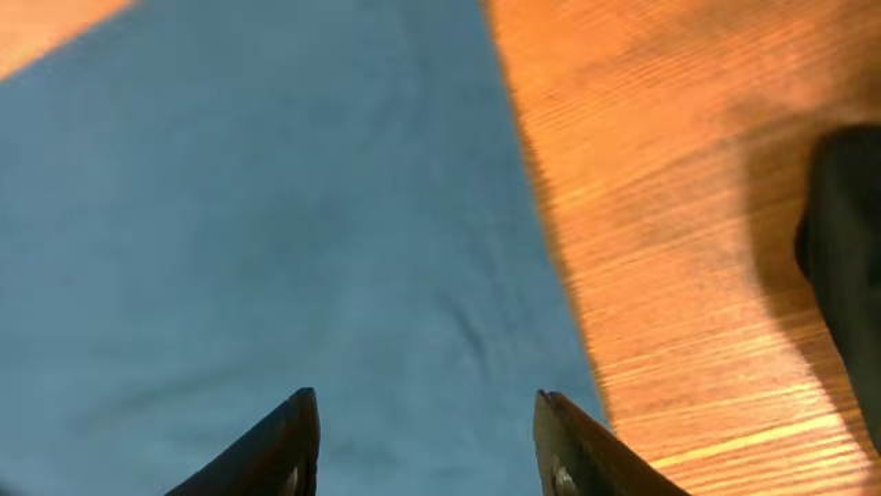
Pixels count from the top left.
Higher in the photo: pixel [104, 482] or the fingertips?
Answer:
The fingertips
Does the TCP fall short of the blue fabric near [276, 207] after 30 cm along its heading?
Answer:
Nope
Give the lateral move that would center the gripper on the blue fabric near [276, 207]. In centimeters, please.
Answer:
8.2 cm left
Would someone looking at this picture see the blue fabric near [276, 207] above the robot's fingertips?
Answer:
Yep
